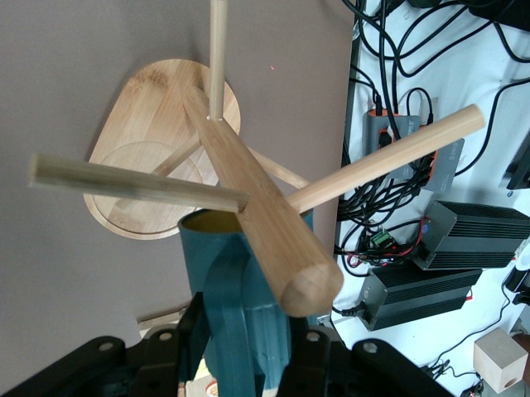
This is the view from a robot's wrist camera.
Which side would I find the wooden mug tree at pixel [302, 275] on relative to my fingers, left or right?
Should be right.
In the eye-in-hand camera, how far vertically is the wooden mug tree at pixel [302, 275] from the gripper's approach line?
Nudge it 4.4 centimeters up.
